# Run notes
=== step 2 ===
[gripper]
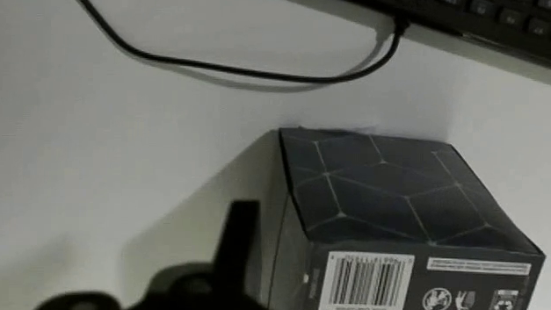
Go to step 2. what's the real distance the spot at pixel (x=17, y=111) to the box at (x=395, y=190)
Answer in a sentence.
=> The distance separating the spot at pixel (x=17, y=111) and the box at (x=395, y=190) is roughly 8.7 inches.
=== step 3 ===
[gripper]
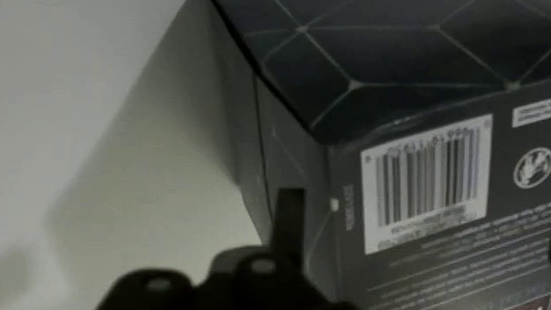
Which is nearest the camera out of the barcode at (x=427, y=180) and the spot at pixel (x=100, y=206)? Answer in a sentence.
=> Between the barcode at (x=427, y=180) and the spot at pixel (x=100, y=206), the one that comes first in depth is the barcode at (x=427, y=180).
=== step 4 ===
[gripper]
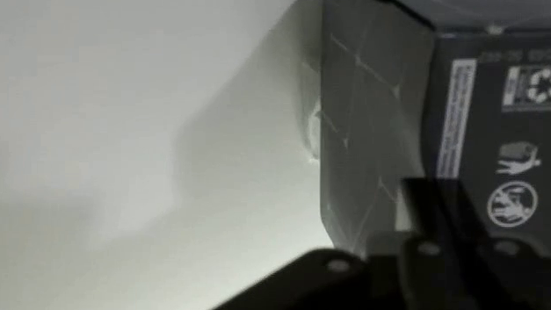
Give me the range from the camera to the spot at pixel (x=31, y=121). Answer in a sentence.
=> From the look of it, the spot at pixel (x=31, y=121) is 13.0 inches from the camera.
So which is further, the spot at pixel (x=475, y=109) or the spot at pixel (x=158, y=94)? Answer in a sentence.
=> Comparing how far the spot at pixel (x=475, y=109) and the spot at pixel (x=158, y=94) are from the camera, the farther is the spot at pixel (x=158, y=94).
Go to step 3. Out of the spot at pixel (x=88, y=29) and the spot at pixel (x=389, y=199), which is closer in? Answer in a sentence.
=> Between the spot at pixel (x=88, y=29) and the spot at pixel (x=389, y=199), the one more in the foreground is the spot at pixel (x=389, y=199).
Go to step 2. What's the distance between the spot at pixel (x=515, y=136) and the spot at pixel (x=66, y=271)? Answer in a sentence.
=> The vector from the spot at pixel (x=515, y=136) to the spot at pixel (x=66, y=271) has a length of 12.0 inches.
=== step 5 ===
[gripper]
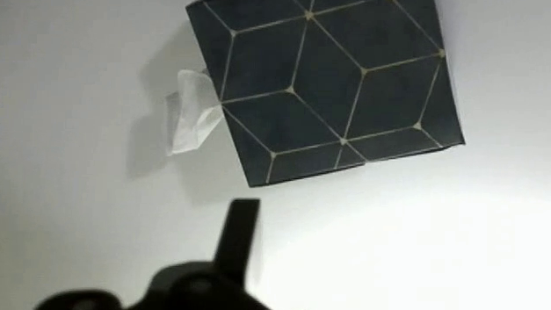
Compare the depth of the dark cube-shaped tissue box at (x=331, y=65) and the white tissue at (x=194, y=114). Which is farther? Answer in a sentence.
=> Ranking the dark cube-shaped tissue box at (x=331, y=65) and the white tissue at (x=194, y=114) by depth, the farther comes out as the white tissue.
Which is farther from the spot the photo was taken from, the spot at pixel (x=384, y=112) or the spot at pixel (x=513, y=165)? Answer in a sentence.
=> Comparing how far the spot at pixel (x=384, y=112) and the spot at pixel (x=513, y=165) are from the camera, the farther is the spot at pixel (x=513, y=165).
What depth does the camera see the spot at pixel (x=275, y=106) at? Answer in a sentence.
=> The camera is separated from the spot at pixel (x=275, y=106) by 14.2 inches.
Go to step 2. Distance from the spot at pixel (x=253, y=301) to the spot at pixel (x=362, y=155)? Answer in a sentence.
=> The spot at pixel (x=253, y=301) lies at a distance from the spot at pixel (x=362, y=155) of about 10.3 inches.
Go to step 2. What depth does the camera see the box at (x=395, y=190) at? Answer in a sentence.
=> In camera coordinates, the box at (x=395, y=190) has a depth of 13.0 inches.
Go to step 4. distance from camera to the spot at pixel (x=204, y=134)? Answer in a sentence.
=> In camera coordinates, the spot at pixel (x=204, y=134) has a depth of 12.8 inches.
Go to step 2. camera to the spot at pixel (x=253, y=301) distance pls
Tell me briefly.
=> The depth of the spot at pixel (x=253, y=301) is 4.5 inches.
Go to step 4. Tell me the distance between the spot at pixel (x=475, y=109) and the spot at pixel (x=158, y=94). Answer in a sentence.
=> A string stretched from the spot at pixel (x=475, y=109) to the spot at pixel (x=158, y=94) would measure 7.5 inches.
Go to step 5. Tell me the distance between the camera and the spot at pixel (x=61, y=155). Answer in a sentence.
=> Measured from the camera, the spot at pixel (x=61, y=155) is 21.1 inches away.
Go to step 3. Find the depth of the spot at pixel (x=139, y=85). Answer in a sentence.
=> The z-distance from the camera to the spot at pixel (x=139, y=85) is 11.0 inches.
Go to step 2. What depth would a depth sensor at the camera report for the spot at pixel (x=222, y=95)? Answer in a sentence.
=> Looking through the camera, the spot at pixel (x=222, y=95) is about 15.3 inches away.
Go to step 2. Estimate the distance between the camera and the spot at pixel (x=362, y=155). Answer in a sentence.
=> Relative to the camera, the spot at pixel (x=362, y=155) sits at a depth of 14.5 inches.
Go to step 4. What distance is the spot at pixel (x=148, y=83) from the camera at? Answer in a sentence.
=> The scene depth at the spot at pixel (x=148, y=83) is 12.4 inches.
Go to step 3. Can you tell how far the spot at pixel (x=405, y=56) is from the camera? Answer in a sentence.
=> Looking through the camera, the spot at pixel (x=405, y=56) is about 7.6 inches away.
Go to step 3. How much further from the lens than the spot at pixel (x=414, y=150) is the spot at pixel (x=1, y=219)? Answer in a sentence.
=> Taking the spot at pixel (x=414, y=150) as the reference, the spot at pixel (x=1, y=219) is farther away by 4.8 inches.
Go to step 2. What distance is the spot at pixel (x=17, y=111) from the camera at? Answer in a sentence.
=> The z-distance from the camera to the spot at pixel (x=17, y=111) is 15.1 inches.
